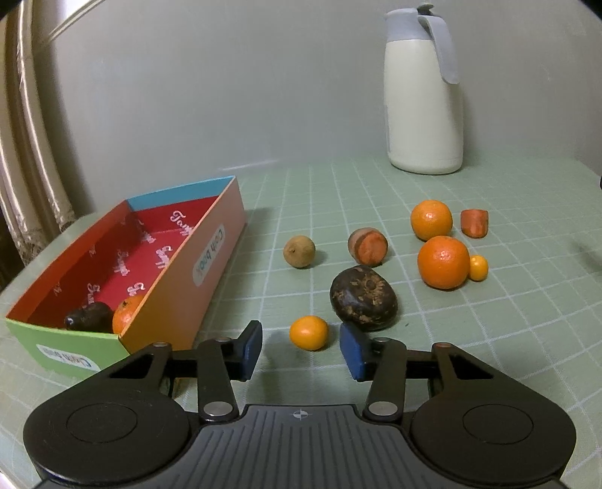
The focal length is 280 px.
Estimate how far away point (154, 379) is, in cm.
6.9
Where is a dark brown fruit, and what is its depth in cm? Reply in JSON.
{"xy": [362, 299], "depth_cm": 16.0}
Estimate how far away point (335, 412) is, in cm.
6.1
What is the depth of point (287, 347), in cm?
16.9
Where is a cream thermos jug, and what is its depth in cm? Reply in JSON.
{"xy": [425, 108], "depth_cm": 32.5}
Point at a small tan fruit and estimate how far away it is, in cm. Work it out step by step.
Pixel: (299, 251)
Edge pixels: (288, 240), (311, 263)
Size in the image = sqrt((311 - 288)**2 + (263 - 240)**2) = 33 px
True size ~ 2.7 cm
Distance from the camera = focal length * true size / size in the image = 280 * 2.7 / 33 = 22.9 cm
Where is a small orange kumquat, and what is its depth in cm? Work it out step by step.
Pixel: (308, 333)
Edge pixels: (289, 330), (329, 335)
Size in the image = sqrt((329 - 289)**2 + (335 - 330)**2) = 40 px
True size ~ 2.3 cm
Distance from the camera = focal length * true size / size in the image = 280 * 2.3 / 40 = 16.1 cm
